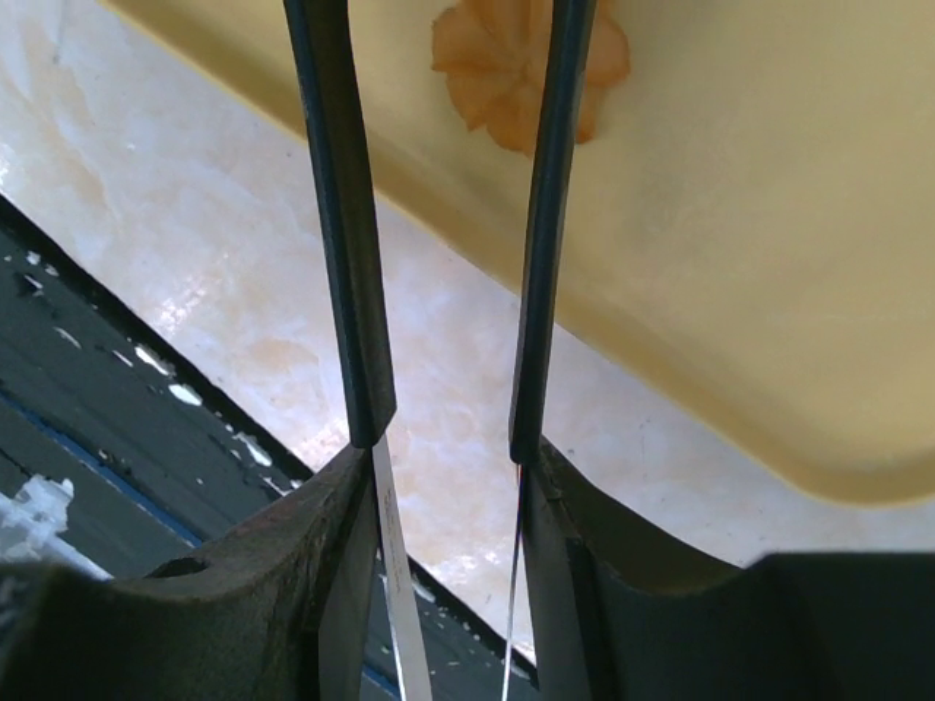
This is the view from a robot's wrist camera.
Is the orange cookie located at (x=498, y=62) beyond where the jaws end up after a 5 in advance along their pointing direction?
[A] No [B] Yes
A
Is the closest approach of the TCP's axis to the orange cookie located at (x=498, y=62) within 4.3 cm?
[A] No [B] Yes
A
